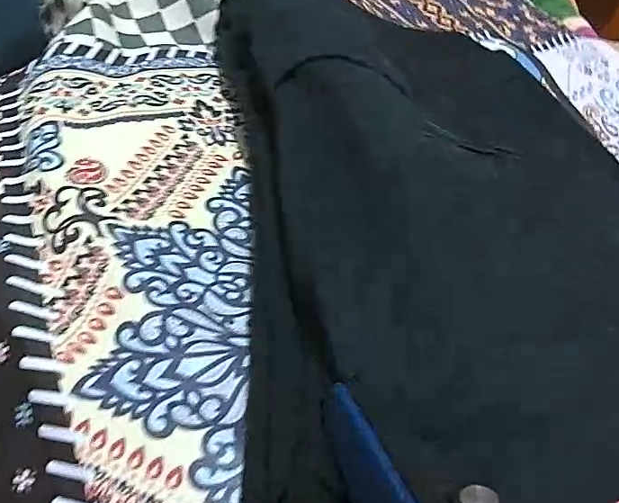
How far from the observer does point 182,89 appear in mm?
224

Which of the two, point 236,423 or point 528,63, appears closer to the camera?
point 236,423

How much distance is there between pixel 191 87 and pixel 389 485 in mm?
190

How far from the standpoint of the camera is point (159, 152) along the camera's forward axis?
194 mm

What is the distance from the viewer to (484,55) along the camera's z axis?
0.277 meters

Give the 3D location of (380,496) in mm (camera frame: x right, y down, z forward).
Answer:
(14, 40, 86)

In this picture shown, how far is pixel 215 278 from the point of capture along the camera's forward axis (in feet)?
0.526

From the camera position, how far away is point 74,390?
4.94 inches

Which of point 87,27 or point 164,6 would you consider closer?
point 87,27

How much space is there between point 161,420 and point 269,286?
0.160 feet

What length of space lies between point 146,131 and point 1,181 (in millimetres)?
58

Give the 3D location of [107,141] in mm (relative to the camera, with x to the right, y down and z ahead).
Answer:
(-73, -41, 190)

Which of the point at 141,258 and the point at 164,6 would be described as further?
the point at 164,6

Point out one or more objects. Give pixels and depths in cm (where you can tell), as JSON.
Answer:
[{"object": "patterned bedspread", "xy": [147, 223], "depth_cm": 16.7}, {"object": "black pants", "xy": [461, 240]}]

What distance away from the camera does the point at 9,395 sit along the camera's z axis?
0.413 ft

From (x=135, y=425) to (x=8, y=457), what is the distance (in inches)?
1.38

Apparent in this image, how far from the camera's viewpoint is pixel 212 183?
190 millimetres

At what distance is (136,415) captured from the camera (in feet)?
0.407
